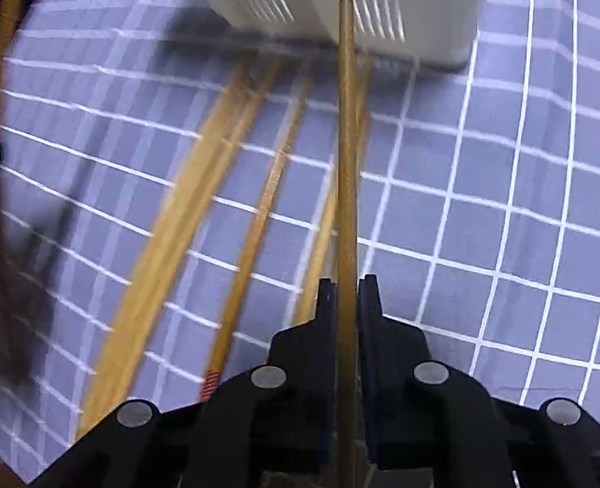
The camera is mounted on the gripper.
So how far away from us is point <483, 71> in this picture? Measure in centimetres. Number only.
16.3
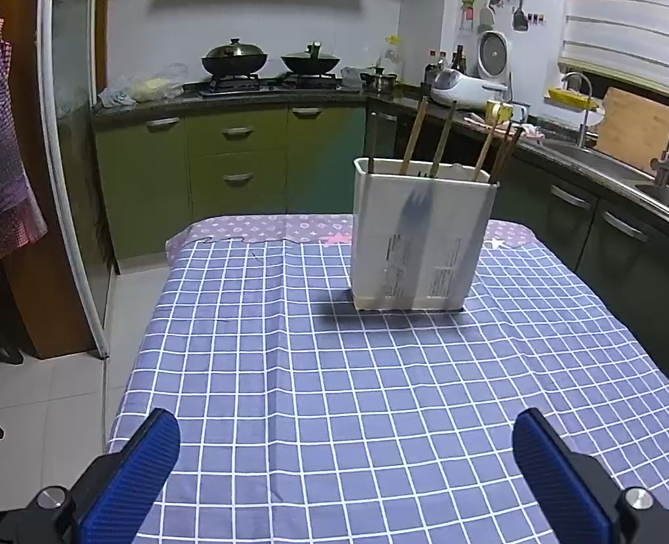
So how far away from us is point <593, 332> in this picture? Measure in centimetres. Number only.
42.7
